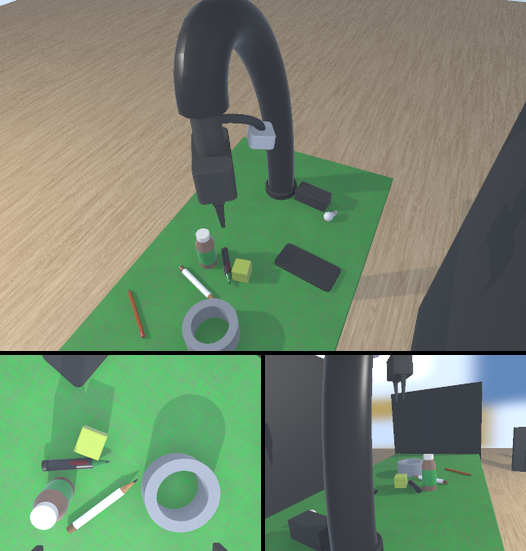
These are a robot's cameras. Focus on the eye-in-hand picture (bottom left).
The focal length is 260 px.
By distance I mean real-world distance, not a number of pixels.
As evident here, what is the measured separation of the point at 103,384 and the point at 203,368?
0.497ft

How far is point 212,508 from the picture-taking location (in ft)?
1.257

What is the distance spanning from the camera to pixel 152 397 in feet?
1.306

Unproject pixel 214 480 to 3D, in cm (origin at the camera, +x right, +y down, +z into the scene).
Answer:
(12.1, 3.9, 37.6)

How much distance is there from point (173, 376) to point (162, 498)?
0.190m

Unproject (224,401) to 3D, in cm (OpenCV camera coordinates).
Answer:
(14.5, -8.0, 40.6)

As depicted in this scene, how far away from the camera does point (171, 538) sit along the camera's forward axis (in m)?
0.439

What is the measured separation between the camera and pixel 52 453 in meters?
0.402

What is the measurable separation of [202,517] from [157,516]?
0.065 metres

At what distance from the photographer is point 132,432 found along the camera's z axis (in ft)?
1.328

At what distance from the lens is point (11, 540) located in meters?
0.422

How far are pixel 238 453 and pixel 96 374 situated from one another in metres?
0.253

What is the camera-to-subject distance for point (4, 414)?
38.8 centimetres

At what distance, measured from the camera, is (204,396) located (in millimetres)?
403

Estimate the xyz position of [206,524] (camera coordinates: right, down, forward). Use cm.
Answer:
(12.6, 11.9, 43.9)

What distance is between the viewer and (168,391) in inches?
15.66

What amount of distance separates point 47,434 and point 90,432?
7.6cm

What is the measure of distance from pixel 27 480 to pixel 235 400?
345 mm
